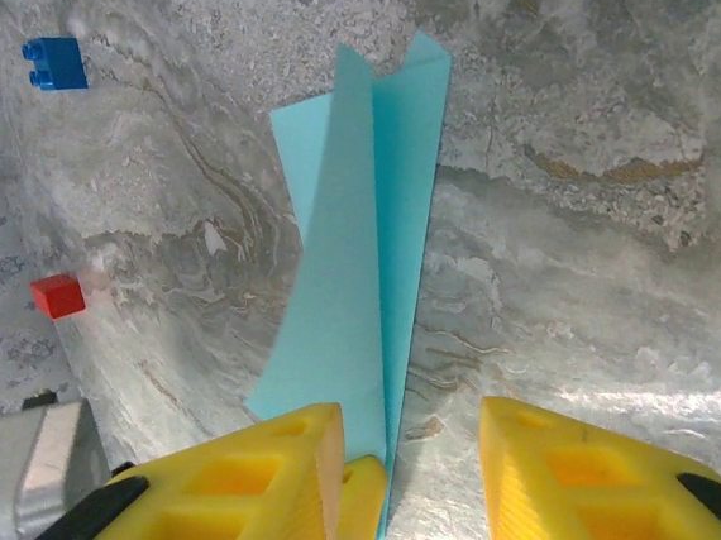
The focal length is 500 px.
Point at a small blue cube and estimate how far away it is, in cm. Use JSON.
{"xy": [57, 71], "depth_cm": 31.0}
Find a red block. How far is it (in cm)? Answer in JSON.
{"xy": [57, 294], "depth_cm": 47.3}
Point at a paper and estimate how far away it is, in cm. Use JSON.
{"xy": [358, 147], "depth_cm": 15.6}
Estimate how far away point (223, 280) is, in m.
0.26
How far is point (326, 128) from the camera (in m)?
0.16
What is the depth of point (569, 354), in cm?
13.4
